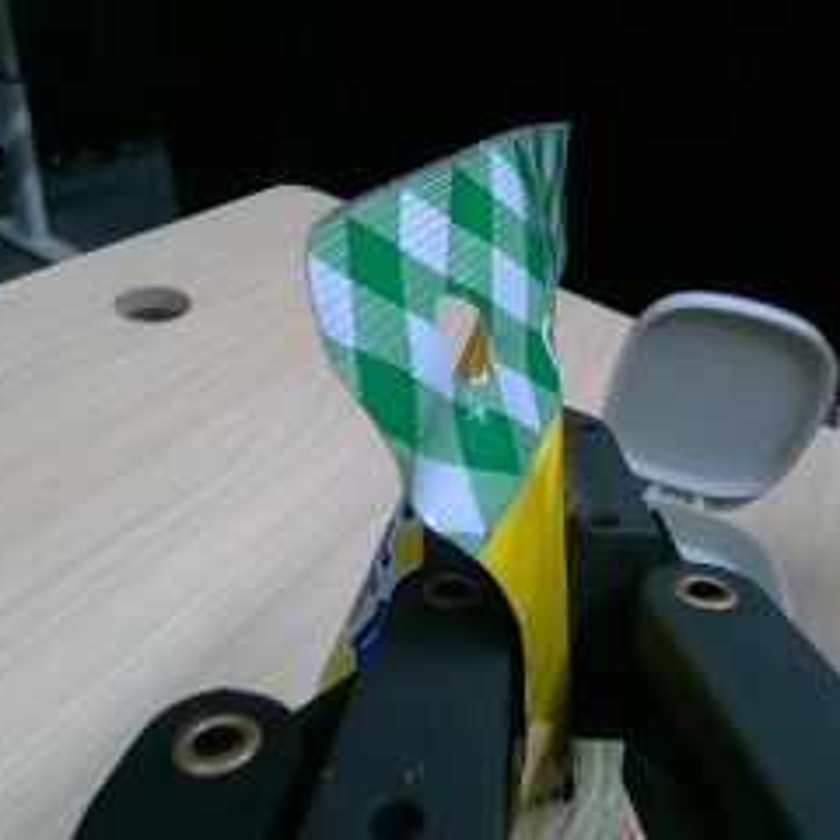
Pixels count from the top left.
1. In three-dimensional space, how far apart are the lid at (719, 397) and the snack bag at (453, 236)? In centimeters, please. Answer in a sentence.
The distance separating the lid at (719, 397) and the snack bag at (453, 236) is roughly 22.5 cm.
